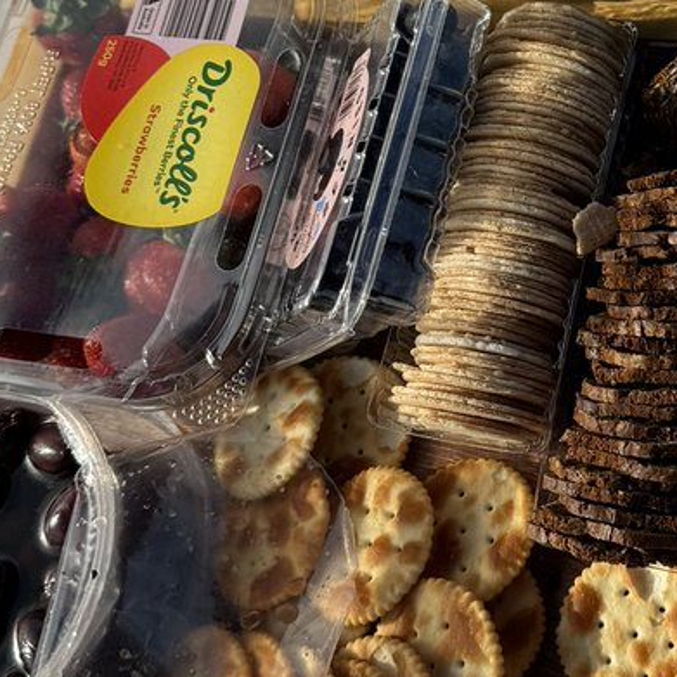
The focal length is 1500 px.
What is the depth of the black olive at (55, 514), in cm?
48.0
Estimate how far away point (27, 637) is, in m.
0.466
